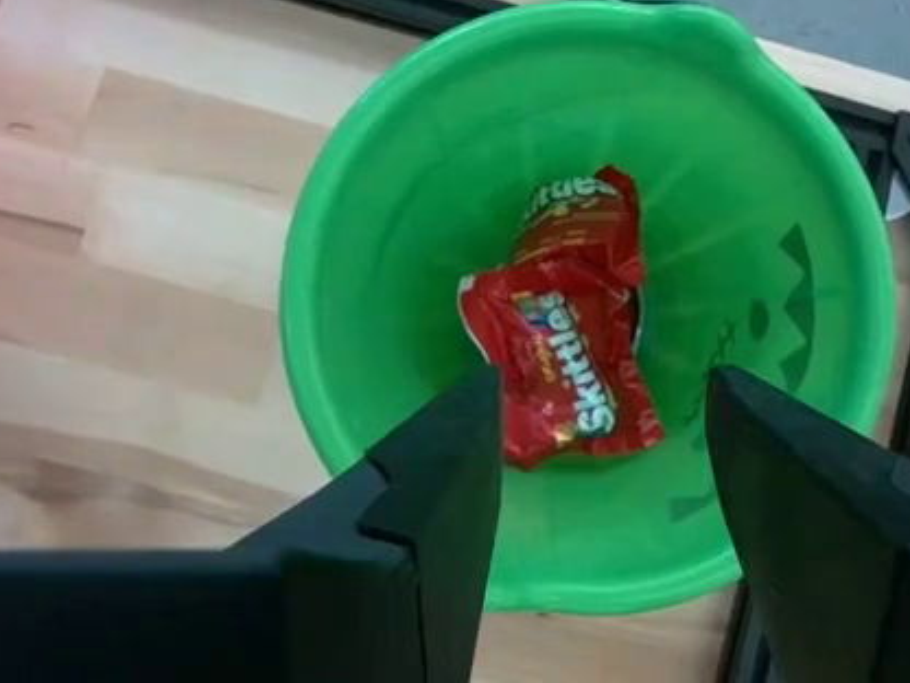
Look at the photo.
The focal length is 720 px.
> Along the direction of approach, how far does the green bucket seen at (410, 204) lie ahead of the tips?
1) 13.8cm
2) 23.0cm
1) 13.8cm
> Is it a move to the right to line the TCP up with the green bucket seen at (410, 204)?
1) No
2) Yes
1) No
